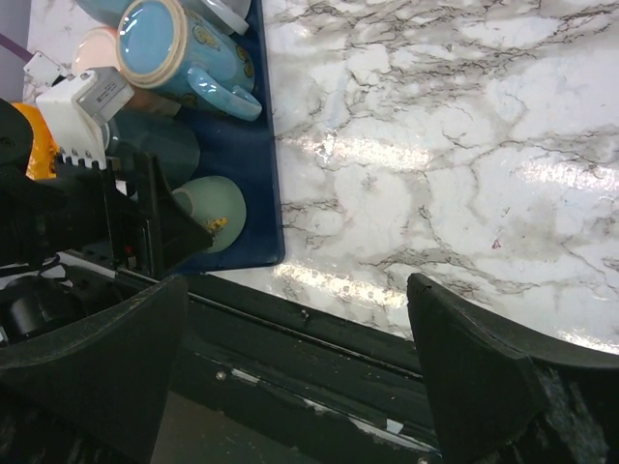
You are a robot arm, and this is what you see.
What's the forward offset of the tray at <247, 193> from the fingertips along the tool axis? 23.0 cm
How far to the side of the end effector does the tray at <247, 193> lie? Left: 6.5 cm
